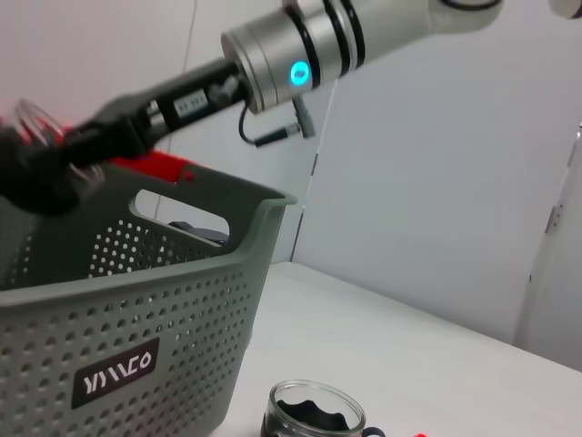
the point at (519, 267) camera distance = 87.7 centimetres
the point at (402, 69) camera distance = 93.2 centimetres
the point at (576, 79) camera distance = 83.0 centimetres
